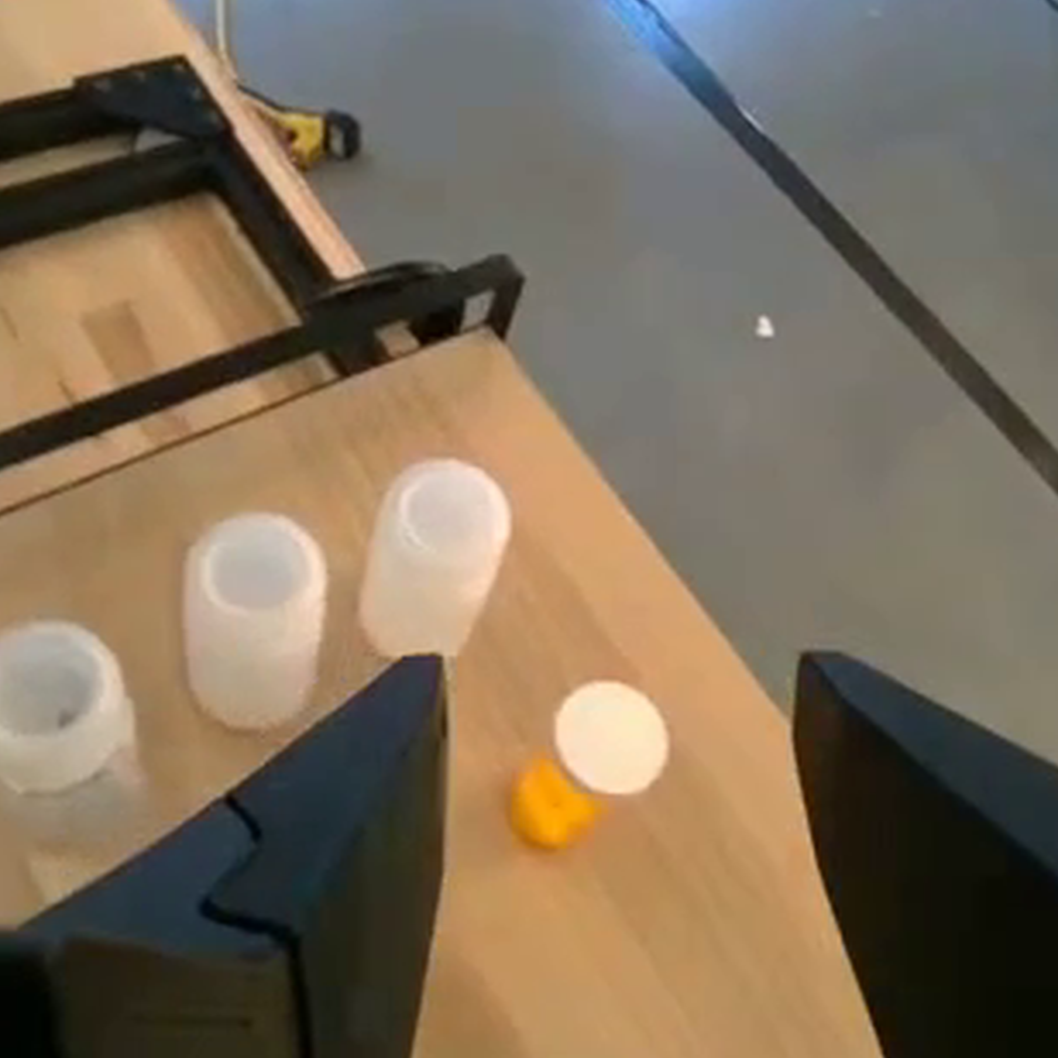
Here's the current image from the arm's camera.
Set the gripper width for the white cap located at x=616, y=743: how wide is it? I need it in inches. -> 1.0
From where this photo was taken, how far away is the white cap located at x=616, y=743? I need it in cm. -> 24.5
